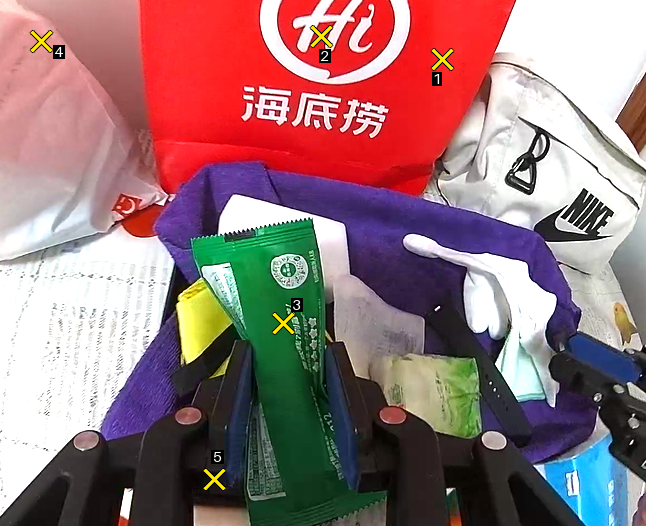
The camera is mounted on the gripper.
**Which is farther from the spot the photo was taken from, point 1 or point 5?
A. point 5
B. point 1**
B.

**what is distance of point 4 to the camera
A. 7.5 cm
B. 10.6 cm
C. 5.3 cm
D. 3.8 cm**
B.

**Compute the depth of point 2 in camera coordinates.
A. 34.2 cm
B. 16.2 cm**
B.

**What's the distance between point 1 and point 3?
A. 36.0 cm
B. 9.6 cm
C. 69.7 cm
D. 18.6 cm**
D.

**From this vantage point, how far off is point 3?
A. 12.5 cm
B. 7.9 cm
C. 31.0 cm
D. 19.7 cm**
A.

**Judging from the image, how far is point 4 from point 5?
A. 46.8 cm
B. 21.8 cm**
B.

